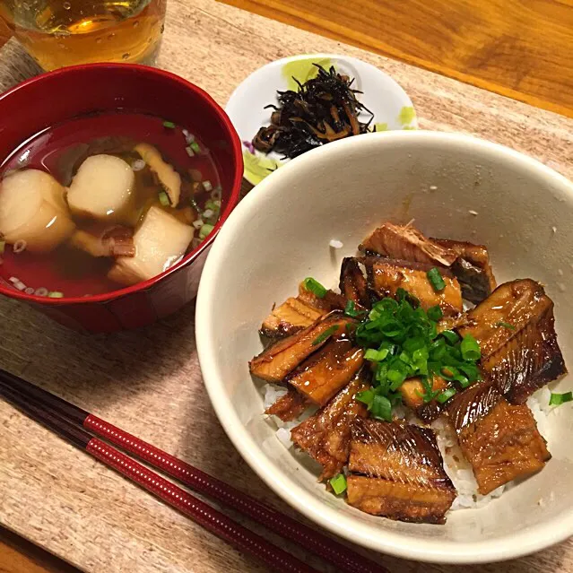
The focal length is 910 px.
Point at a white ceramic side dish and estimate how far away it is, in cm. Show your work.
Location: (302, 70)
Edges: (229, 115), (399, 86)
Apparent size = √((399 − 229)² + (115 − 86)²) = 172 px
True size ≈ 9.2 cm
Depth = focal length × true size ÷ apparent size = 910 × 9.2 ÷ 172 = 48.7 cm
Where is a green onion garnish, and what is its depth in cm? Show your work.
Location: (412, 352)
Edges: (356, 340), (478, 368)
Apparent size = √((478 − 356)² + (368 − 340)²) = 125 px
True size ≈ 4.9 cm
Depth = focal length × true size ÷ apparent size = 910 × 4.9 ÷ 125 = 35.7 cm
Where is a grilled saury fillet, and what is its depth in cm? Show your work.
Location: (516, 339)
Edges: (506, 282), (525, 401)
Apparent size = √((525 − 506)² + (401 − 282)²) = 121 px
True size ≈ 4.8 cm
Depth = focal length × true size ÷ apparent size = 910 × 4.8 ÷ 121 = 36.1 cm
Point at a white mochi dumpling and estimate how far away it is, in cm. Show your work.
Location: (152, 247)
Edges: (119, 282), (179, 221)
Apparent size = √((179 − 119)² + (282 − 221)²) = 86 px
True size ≈ 3.8 cm
Depth = focal length × true size ÷ apparent size = 910 × 3.8 ÷ 86 = 40.2 cm
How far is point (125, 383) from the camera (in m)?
0.40
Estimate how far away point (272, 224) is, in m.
0.37
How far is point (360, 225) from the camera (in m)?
0.40
